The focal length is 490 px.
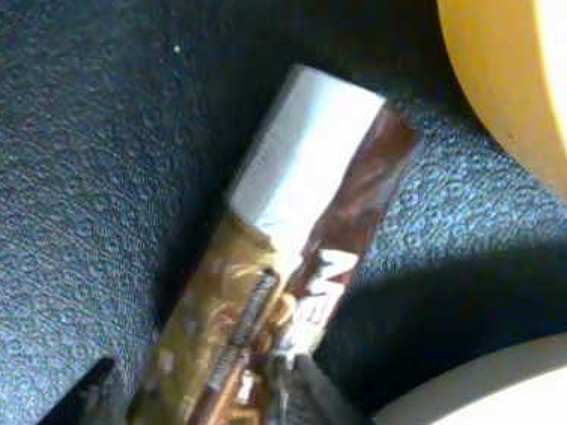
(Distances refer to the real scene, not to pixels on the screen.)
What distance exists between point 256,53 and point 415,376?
0.08 meters

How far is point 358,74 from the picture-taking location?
0.316 ft

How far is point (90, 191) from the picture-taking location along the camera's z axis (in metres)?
0.09

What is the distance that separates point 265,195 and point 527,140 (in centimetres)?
3.9

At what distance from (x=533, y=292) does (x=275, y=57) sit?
0.253 ft

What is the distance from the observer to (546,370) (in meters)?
0.10

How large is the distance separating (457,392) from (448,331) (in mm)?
17

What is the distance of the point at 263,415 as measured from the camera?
89mm

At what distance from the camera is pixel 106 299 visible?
0.335ft

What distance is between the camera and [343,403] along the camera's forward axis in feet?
0.24

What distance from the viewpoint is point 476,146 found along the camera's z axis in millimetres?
105

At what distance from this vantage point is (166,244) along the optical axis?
0.329 ft

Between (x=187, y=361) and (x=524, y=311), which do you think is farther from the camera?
(x=524, y=311)

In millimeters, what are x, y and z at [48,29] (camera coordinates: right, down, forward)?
(-43, -34, 84)

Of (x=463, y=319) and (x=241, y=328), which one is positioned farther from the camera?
(x=463, y=319)

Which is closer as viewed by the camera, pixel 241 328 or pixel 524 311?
pixel 241 328

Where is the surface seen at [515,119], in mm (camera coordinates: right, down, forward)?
(31, -13, 71)

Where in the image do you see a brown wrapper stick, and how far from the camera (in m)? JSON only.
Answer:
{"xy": [306, 262], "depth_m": 0.086}
